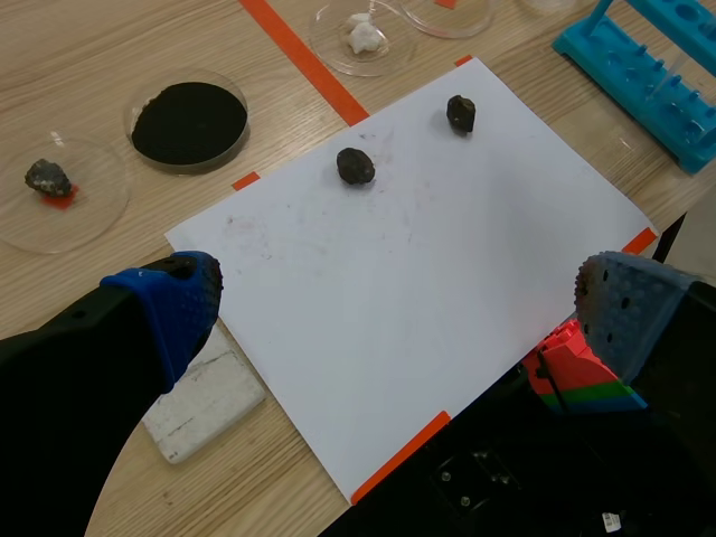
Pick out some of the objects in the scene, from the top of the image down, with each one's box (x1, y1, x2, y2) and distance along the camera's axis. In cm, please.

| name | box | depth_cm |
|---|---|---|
| blue test tube rack | [554, 0, 716, 173] | 35.9 |
| petri dish | [309, 0, 415, 77] | 37.1 |
| white chunk | [346, 12, 371, 30] | 36.4 |
| white chunk | [349, 22, 381, 54] | 35.7 |
| white paper sheet | [168, 59, 650, 498] | 29.5 |
| petri dish | [123, 68, 249, 176] | 32.4 |
| black powder | [132, 82, 247, 166] | 32.4 |
| dark brown rock | [446, 95, 475, 133] | 33.3 |
| petri dish | [0, 132, 130, 254] | 28.7 |
| dark brown rock | [337, 148, 375, 185] | 30.9 |
| dark brown rock | [25, 159, 72, 198] | 28.0 |
| red plastic part | [40, 185, 79, 210] | 29.4 |
| red plastic part | [522, 320, 618, 395] | 29.1 |
| white rectangular block | [143, 327, 265, 463] | 24.9 |
| red plastic part | [351, 411, 451, 506] | 26.6 |

